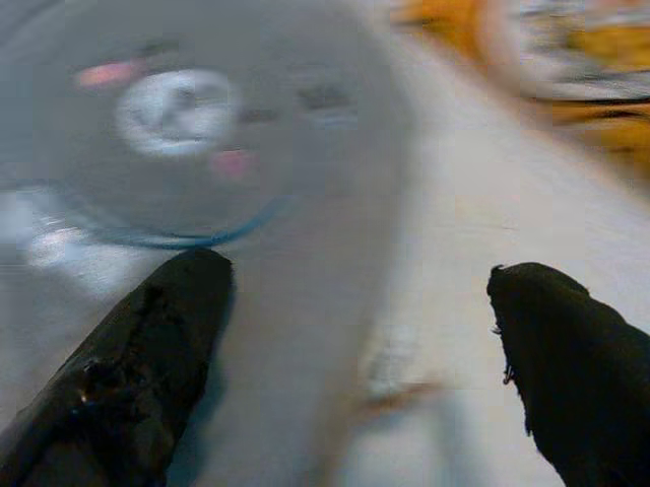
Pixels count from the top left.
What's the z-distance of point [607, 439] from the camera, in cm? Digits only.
6.2
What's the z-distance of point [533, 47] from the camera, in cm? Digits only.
35.6
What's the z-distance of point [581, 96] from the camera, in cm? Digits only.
33.6
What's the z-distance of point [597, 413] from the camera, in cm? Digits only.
6.4
